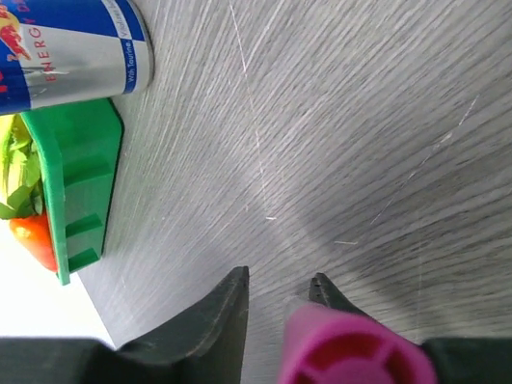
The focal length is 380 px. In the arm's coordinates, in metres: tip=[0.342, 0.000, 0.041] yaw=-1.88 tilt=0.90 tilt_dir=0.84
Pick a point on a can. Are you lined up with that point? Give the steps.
Can: pixel (44, 52)
Going straight down, the gripper lands at: (326, 251)
Offset right in the picture ≈ -0.129 m
Offset up in the picture ≈ 0.072 m
Picture right, in the arm's axes = (cos(yaw), sin(yaw)) = (cos(-1.88), sin(-1.88)) = (-0.304, -0.953)
Picture up, in the arm's axes = (-sin(yaw), cos(yaw)) = (0.953, -0.304)
Move = offset right * picture right + offset up * picture up = -0.129 * (-0.304, -0.953) + 0.072 * (0.953, -0.304) = (0.108, 0.101) m
Goal = tip + move = (0.342, 0.000) + (0.108, 0.101) = (0.450, 0.101) m
Distance to move = sqrt(0.108^2 + 0.101^2) = 0.148 m
Lined up (within 0.02 m)? 0.148 >= 0.02, so no
